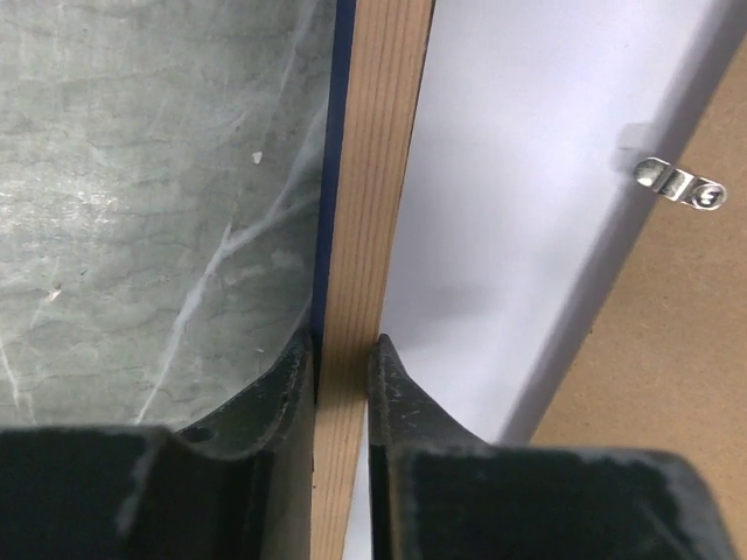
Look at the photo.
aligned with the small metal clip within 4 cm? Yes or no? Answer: no
